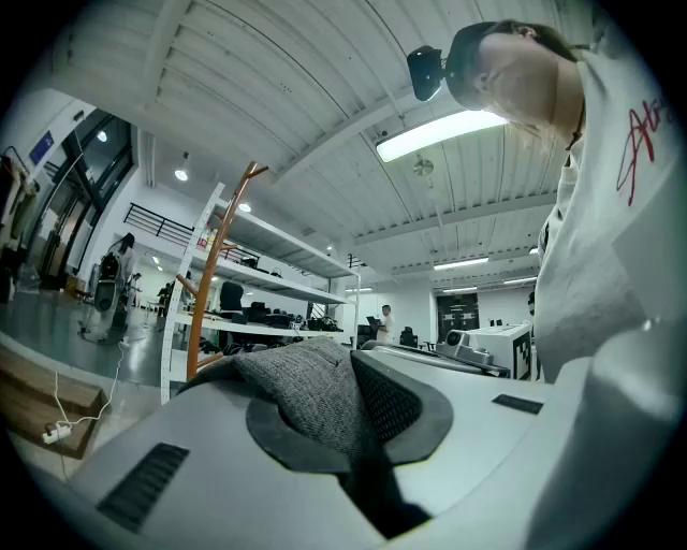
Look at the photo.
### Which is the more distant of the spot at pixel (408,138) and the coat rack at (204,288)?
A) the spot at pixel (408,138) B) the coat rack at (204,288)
A)

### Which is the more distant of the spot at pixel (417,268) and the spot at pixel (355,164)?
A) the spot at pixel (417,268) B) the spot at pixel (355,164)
A)

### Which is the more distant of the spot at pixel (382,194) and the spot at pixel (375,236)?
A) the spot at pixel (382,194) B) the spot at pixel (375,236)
B)

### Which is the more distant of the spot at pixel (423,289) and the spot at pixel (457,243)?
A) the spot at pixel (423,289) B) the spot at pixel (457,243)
A)

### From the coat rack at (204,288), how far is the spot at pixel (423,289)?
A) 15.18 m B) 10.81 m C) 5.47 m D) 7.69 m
C)

